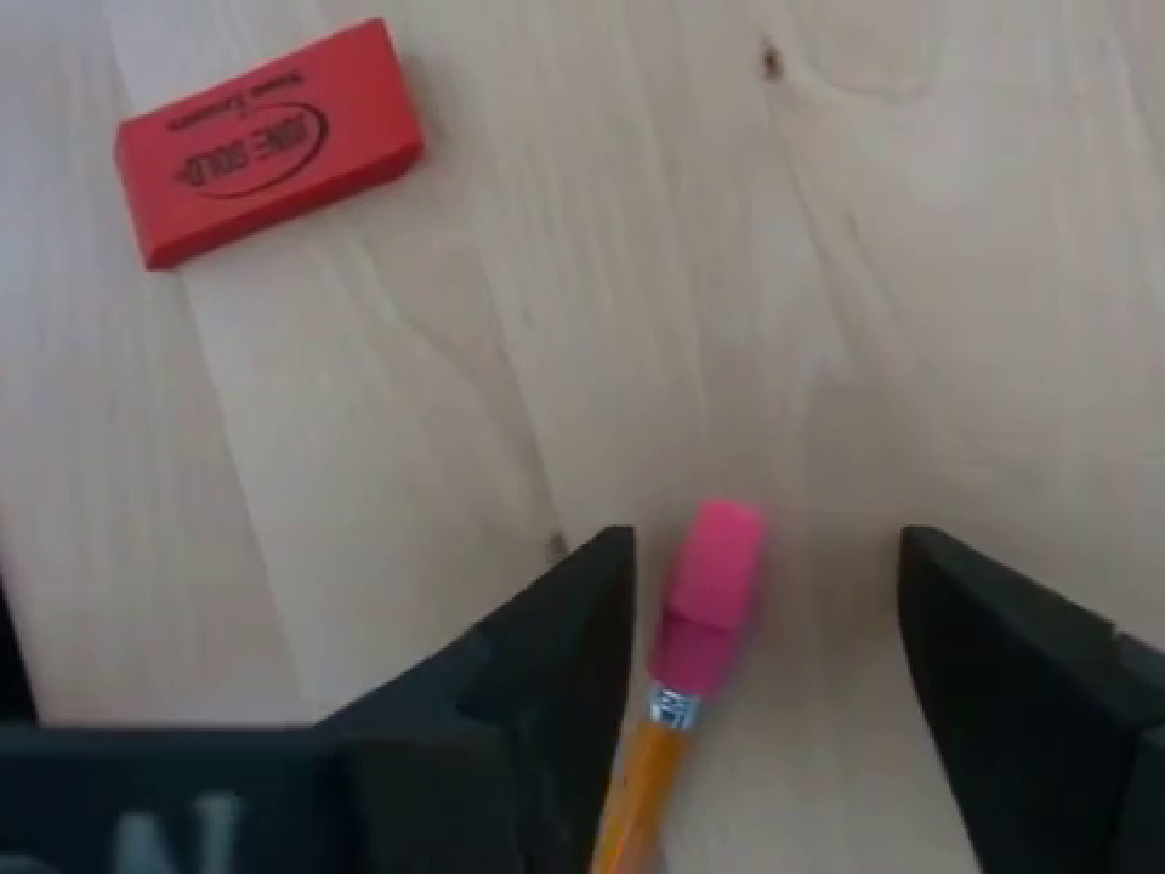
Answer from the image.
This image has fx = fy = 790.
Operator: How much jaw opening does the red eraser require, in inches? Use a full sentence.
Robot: The span of the red eraser from edge to edge is 0.8 inches.
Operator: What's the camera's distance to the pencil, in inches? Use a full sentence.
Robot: From where the picture was taken, the pencil is about 4.1 inches away.
